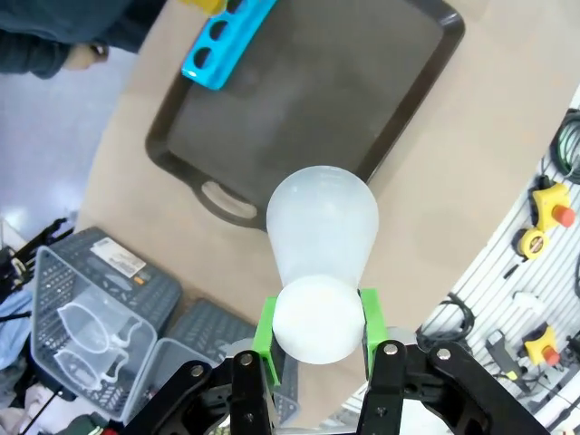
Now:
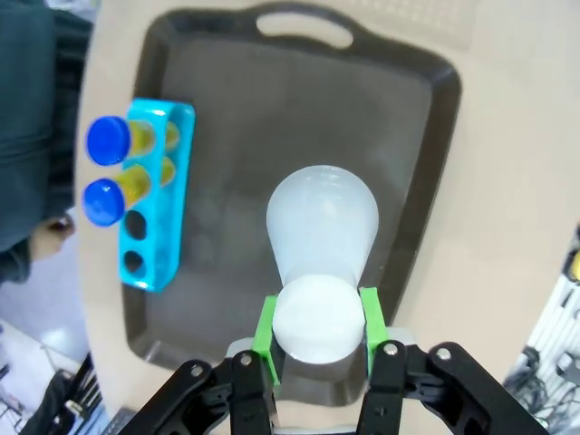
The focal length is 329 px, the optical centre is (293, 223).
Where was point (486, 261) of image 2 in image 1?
[452, 166]
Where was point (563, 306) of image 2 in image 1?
[505, 278]
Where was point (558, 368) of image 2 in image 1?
[488, 343]
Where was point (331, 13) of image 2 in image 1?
out of view
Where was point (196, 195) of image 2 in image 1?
[262, 37]
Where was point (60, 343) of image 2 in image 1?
[18, 221]
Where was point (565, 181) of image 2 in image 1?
[526, 136]
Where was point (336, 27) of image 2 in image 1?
out of view
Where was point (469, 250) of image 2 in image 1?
[442, 150]
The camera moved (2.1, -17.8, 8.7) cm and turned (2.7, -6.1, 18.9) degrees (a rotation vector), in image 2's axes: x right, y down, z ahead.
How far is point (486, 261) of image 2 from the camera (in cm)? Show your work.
Match in image 1: (452, 166)
Lens distortion: too large to triangulate
Depth by eye ~ 31.4 cm
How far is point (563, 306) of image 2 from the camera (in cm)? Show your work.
Match in image 1: (505, 278)
Lens distortion: too large to triangulate
Depth by eye ~ 46.3 cm
